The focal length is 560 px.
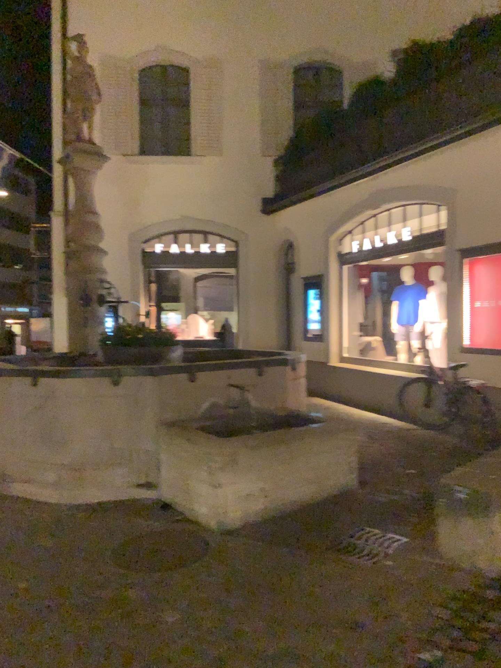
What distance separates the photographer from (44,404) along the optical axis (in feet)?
15.3

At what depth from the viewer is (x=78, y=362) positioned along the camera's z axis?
15.4 feet

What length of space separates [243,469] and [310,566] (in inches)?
34.5

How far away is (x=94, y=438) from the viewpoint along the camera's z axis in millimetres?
4680

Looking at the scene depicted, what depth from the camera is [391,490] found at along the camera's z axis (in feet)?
14.7

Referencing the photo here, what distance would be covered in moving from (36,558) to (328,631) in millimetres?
1956

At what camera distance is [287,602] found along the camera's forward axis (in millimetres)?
2965

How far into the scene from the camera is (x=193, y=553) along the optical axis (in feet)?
11.7

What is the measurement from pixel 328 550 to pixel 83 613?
60.5 inches

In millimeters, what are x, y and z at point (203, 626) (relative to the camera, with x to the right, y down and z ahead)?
(-228, 1489, 2773)

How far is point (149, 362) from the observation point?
188 inches

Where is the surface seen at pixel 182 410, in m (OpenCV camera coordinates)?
(-0.59, 0.73, 4.91)

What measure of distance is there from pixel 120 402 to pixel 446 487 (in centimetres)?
265

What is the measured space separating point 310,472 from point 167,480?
1.11 meters

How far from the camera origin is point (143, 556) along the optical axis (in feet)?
11.6

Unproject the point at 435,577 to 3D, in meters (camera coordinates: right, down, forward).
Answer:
(1.06, 1.42, 3.18)

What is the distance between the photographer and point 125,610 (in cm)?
292
